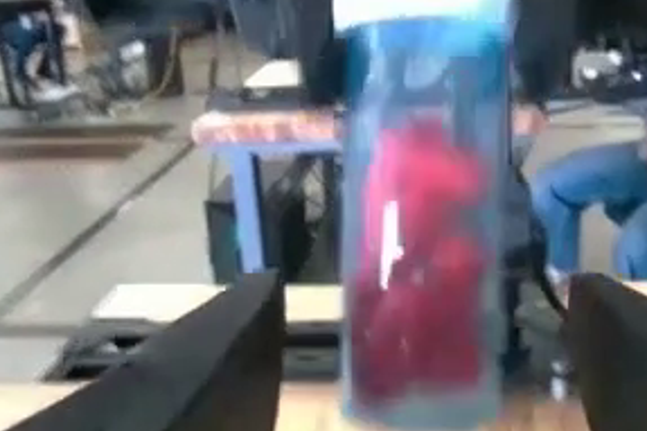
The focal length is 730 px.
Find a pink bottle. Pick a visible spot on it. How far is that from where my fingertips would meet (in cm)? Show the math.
Where the fingertips would meet: pixel (442, 307), depth ≈ 11.0 cm
Pink bottle: pixel (424, 186), depth ≈ 10.3 cm
Ahead = object depth - fingertip depth = 10.3 - 11.0 = -0.7 cm
Right of the fingertips ≈ -0.3 cm
Down from the fingertips ≈ -1.8 cm
Distance = √(ahead² + right² + down²) = √((-0.7)² + (-0.3)² + (-1.8)²) = 2.0 cm
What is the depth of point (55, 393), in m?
0.364
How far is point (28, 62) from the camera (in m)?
5.542
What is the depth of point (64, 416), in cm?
6.3
